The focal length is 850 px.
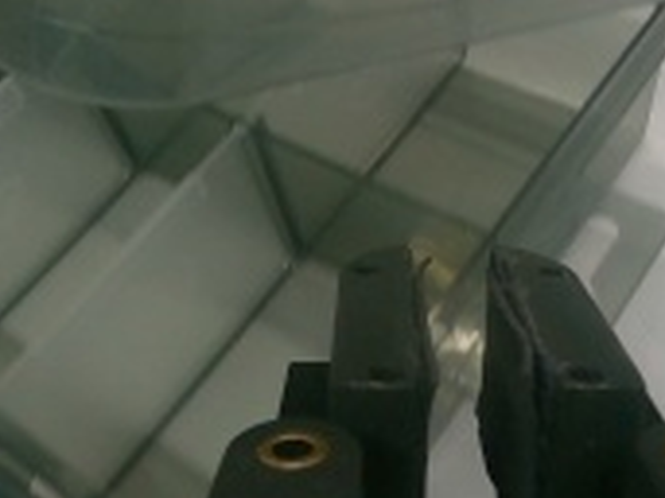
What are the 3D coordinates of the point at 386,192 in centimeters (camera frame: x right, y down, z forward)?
(0.9, -0.9, 13.2)

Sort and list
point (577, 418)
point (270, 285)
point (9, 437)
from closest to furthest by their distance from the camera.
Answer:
point (577, 418) < point (9, 437) < point (270, 285)

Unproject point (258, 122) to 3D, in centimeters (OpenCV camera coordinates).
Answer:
(-1.2, -2.1, 14.4)

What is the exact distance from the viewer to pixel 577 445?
74 millimetres

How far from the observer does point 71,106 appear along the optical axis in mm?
174

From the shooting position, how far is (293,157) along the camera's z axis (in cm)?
14.1

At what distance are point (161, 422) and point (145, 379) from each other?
1.4 centimetres

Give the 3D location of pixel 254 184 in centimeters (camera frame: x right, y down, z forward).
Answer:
(-1.3, -1.1, 15.1)

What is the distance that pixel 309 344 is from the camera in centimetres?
16.5

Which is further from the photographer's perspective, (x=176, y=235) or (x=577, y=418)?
(x=176, y=235)

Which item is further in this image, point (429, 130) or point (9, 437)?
point (429, 130)

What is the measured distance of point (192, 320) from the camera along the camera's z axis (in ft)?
0.506

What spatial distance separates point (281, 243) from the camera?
0.167 m

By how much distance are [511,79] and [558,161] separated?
7.4 centimetres

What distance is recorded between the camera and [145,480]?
0.155m

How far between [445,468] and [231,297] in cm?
5.1

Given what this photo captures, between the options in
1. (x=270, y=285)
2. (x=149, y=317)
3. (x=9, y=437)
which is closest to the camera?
(x=9, y=437)

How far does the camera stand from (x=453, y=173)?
0.597 feet

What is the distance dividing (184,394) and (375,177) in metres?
0.062

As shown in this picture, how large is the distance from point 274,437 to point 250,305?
9.9 cm

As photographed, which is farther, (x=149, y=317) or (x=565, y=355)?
(x=149, y=317)

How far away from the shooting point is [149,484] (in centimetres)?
15.5
